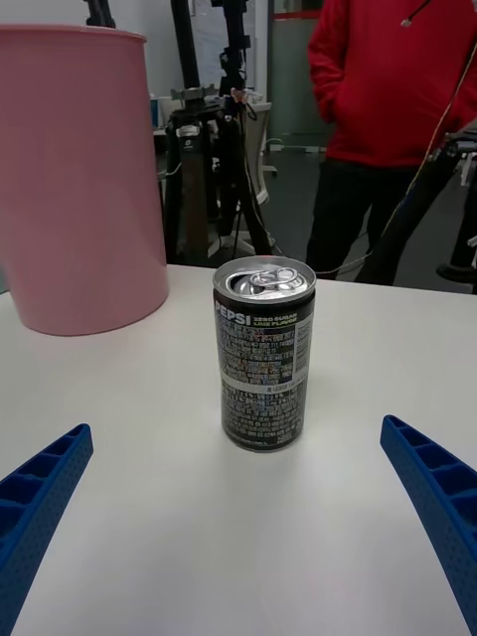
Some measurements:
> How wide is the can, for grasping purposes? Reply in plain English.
About 4.8 cm, judging by the image.
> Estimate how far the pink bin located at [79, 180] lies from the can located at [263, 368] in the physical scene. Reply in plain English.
It comes to 19.6 cm.
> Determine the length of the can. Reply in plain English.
Roughly 11.3 cm at its longest.
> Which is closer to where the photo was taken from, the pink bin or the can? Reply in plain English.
The can, it seems.
